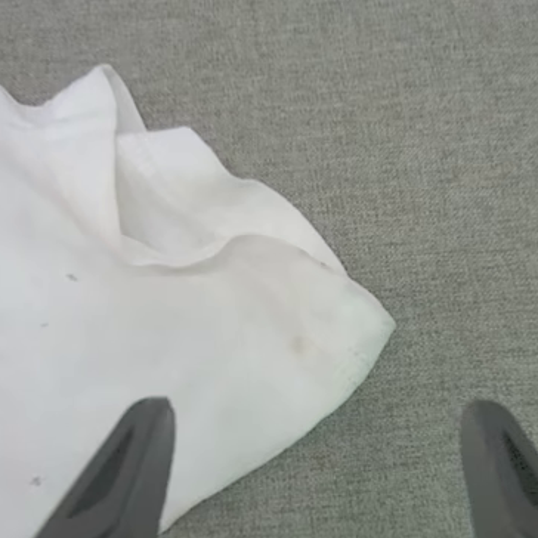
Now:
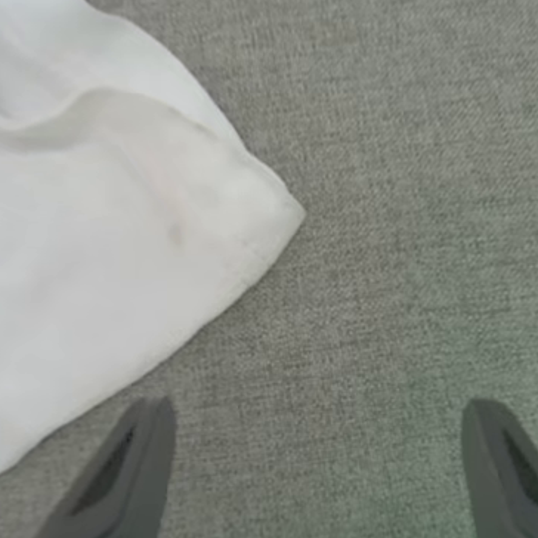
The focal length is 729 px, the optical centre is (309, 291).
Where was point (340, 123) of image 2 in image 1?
[397, 279]
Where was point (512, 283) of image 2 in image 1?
[535, 420]
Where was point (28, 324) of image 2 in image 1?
hidden
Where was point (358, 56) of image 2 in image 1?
[412, 224]
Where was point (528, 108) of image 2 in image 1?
out of view
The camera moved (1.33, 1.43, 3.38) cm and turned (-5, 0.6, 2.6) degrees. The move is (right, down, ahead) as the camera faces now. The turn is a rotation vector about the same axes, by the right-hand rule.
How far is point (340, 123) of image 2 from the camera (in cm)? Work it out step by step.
Match in image 1: (397, 279)
Lens distortion: small
Corrected for the turn = (397, 279) rotated by (5, -0.6, -2.6) degrees = (388, 211)
Parallax in y = 211 - 123 = 88 px
Pixels from centre = 211 - 291 = -80 px
Depth = (focal length * move down - pixels from centre * move ahead) / parallax = (729 * 1.43 - (-80) * 3.38) / 88 = (1042.47 - (-270.4)) / 88 = 1312.87 / 88 = 14.9 cm
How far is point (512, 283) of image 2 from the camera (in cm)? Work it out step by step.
Match in image 1: (535, 420)
Lens distortion: small
Corrected for the turn = (535, 420) rotated by (5, -0.6, -2.6) degrees = (528, 345)
Parallax in y = 345 - 283 = 62 px
Pixels from centre = 345 - 291 = 54 px
Depth = (focal length * move down - pixels from centre * move ahead) / parallax = (729 * 1.43 - 54 * 3.38) / 62 = (1042.47 - 182.52) / 62 = 859.95 / 62 = 13.9 cm
